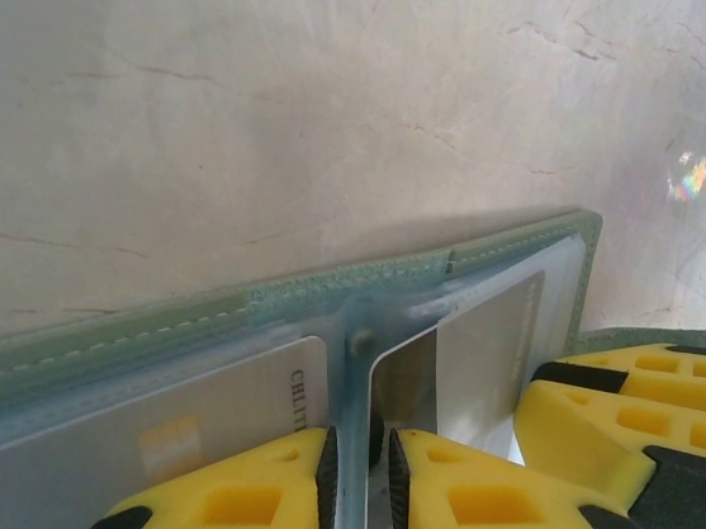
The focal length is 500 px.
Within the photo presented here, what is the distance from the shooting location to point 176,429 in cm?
7.5

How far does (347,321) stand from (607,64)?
0.287 feet

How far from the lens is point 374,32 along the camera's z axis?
80 millimetres

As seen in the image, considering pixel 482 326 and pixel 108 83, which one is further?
pixel 482 326

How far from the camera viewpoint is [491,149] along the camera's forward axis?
0.342ft

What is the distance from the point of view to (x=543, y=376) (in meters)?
0.132

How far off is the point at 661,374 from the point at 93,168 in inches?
5.07

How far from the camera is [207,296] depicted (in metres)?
0.079

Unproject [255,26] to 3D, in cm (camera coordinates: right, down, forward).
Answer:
(-1.4, -3.3, 6.9)

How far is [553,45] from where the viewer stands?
104mm

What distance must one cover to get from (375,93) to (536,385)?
82 mm

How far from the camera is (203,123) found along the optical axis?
0.070 m

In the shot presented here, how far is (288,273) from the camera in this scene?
3.40 inches

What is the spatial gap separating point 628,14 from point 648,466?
0.324 feet

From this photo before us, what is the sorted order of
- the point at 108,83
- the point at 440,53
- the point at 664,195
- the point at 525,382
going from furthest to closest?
the point at 664,195 > the point at 525,382 > the point at 440,53 > the point at 108,83

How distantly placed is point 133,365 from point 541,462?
0.310 feet

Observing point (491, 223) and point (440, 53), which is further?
point (491, 223)

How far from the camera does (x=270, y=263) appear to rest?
0.084 metres

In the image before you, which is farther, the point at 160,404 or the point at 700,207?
the point at 700,207

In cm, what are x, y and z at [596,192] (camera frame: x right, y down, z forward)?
(6.6, -2.0, 13.3)

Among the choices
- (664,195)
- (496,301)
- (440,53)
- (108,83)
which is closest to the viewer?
(108,83)

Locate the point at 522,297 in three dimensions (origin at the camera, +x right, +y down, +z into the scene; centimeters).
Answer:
(4.0, 0.8, 11.8)

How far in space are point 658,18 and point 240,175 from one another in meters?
0.114
